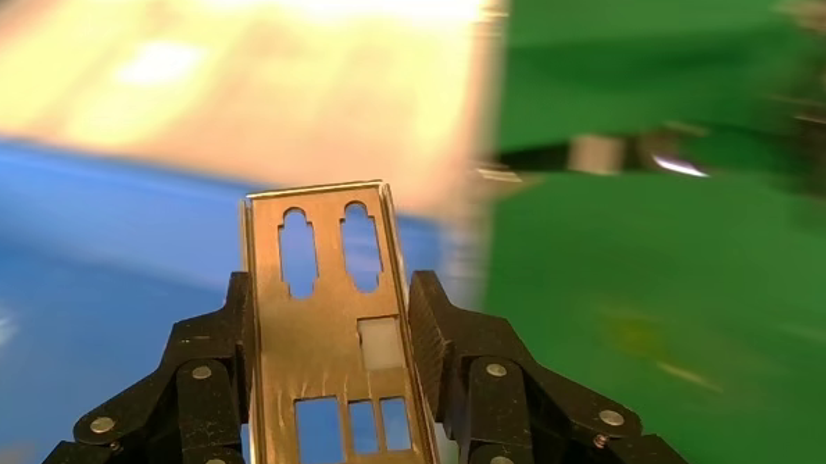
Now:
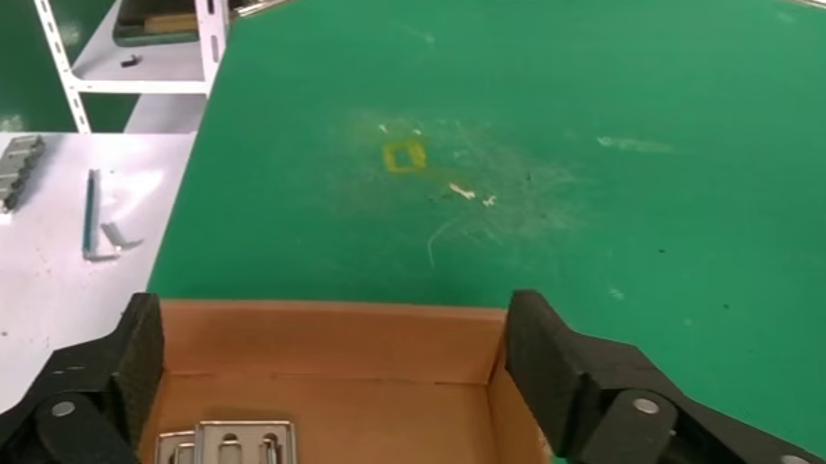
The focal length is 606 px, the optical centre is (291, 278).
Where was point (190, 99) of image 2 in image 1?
hidden
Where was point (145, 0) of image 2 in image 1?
hidden
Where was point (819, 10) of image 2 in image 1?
out of view
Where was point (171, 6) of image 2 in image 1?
hidden
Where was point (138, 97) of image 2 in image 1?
hidden
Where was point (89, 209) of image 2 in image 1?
hidden
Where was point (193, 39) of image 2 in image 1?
hidden
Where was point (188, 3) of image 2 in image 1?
hidden
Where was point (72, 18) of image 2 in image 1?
hidden
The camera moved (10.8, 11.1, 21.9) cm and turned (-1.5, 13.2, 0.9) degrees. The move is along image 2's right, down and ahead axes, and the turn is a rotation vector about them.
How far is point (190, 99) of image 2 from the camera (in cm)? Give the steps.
Same point in image 1: hidden, so can't triangulate
Depth by eye ≈ 182.8 cm
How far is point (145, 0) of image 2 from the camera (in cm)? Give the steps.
Same point in image 1: hidden, so can't triangulate
Depth by eye ≈ 168.4 cm
